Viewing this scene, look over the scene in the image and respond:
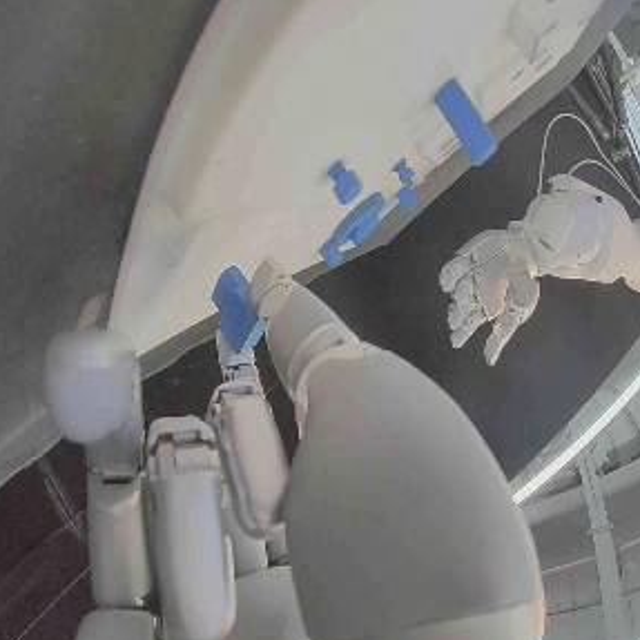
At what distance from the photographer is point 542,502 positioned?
2360mm

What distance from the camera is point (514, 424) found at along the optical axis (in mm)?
1172

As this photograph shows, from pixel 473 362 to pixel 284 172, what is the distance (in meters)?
1.295

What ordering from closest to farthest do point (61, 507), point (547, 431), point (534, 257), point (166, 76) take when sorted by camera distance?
point (166, 76) < point (534, 257) < point (61, 507) < point (547, 431)

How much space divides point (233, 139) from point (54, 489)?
2.419ft

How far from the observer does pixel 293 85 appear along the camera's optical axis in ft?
0.230

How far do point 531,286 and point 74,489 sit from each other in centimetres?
87.0

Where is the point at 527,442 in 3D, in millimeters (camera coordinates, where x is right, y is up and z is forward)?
(976, -422, 1160)

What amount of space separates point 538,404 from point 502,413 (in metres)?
0.185

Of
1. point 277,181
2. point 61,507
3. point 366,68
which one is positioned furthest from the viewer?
point 61,507

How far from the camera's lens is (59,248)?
2.81 inches

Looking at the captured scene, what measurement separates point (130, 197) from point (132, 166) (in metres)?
0.011

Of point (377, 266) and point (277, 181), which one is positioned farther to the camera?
point (377, 266)

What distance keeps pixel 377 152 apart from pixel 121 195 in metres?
0.134

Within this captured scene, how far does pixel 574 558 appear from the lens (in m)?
1.762

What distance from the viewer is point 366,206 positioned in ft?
0.882

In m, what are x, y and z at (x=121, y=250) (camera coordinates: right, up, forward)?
(-0.073, 0.023, 0.099)

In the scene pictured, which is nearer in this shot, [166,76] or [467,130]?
[166,76]

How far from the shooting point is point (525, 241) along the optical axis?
0.321 meters

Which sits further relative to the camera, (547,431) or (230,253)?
(547,431)

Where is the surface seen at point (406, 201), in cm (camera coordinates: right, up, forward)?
(10.1, 11.3, 34.1)

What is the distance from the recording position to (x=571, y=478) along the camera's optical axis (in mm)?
2268

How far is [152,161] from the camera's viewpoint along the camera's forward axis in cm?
7.7
